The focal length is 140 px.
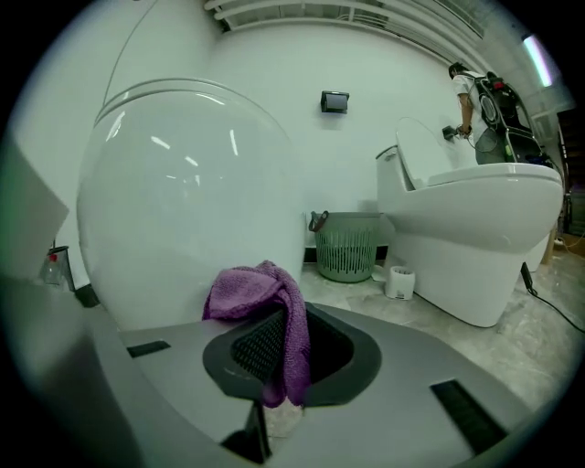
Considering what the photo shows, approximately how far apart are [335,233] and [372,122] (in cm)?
89.1

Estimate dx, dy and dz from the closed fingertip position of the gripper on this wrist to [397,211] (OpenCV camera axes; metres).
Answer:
(0.444, -0.144, 0.401)

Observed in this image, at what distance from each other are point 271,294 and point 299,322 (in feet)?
0.09

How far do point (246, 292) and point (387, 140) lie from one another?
1188 mm

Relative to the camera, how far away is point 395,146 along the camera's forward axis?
469mm

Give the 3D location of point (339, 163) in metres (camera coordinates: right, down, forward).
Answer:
(0.287, -0.448, 0.806)

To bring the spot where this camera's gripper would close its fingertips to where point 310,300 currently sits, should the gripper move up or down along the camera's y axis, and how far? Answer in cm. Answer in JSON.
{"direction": "down", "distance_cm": 19.6}

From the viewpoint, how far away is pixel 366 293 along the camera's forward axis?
49.2cm

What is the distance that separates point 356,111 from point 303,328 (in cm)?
121.3

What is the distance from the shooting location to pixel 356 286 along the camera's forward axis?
21.90 inches

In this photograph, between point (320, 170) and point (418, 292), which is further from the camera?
point (320, 170)

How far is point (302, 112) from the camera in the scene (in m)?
0.76

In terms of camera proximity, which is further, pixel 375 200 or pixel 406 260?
pixel 375 200

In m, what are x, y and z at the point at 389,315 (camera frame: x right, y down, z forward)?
(0.301, 0.262, 0.347)

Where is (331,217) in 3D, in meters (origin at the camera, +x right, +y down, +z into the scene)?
(0.149, -0.065, 0.548)

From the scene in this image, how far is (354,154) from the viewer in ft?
2.60

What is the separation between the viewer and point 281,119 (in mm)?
776

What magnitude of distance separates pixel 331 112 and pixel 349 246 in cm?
90.1

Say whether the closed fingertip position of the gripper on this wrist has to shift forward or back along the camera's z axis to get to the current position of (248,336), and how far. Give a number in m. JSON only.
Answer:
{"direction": "back", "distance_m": 0.046}

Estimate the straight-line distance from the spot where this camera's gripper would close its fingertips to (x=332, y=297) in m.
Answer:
0.46

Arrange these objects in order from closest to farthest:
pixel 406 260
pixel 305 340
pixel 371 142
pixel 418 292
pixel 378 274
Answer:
pixel 305 340 → pixel 418 292 → pixel 406 260 → pixel 378 274 → pixel 371 142

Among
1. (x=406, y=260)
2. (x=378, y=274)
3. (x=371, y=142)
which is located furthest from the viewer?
(x=371, y=142)

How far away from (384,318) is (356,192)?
28.57 inches

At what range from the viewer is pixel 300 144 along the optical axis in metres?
0.80

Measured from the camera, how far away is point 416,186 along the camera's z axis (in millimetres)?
426

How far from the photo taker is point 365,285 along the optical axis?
0.55m

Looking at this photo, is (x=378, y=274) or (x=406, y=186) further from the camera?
(x=378, y=274)
